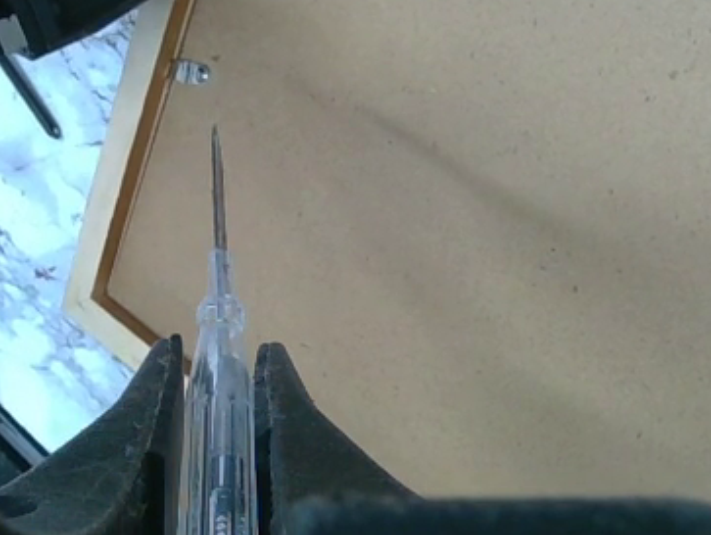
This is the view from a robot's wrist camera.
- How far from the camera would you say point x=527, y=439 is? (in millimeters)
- 230 millimetres
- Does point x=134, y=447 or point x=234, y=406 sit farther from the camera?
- Point x=234, y=406
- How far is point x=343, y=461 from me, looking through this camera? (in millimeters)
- 88 millimetres
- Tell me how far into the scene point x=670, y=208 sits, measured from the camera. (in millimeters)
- 203 millimetres
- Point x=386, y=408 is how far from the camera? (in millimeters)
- 251 millimetres
